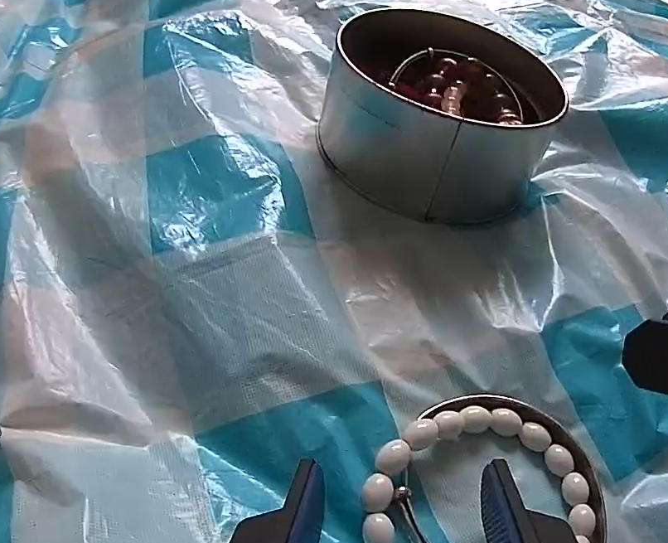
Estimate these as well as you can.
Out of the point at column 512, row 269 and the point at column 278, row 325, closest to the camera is the point at column 278, row 325.
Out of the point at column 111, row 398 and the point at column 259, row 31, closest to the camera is the point at column 111, row 398.
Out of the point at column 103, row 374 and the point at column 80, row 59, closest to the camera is the point at column 103, row 374.
